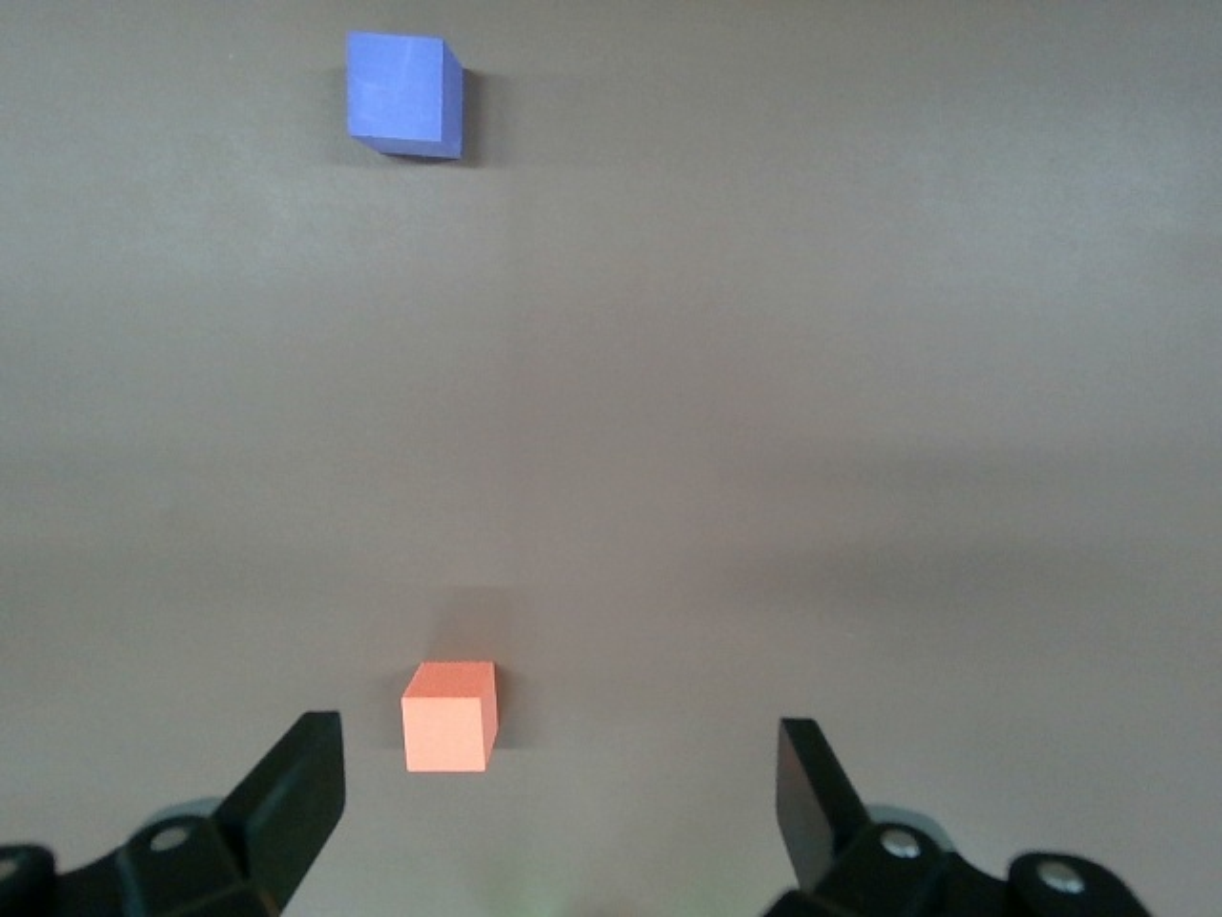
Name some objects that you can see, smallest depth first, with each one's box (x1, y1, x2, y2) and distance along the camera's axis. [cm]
1. blue cube: [348, 32, 462, 159]; 45.8 cm
2. orange cube: [401, 661, 498, 772]; 55.6 cm

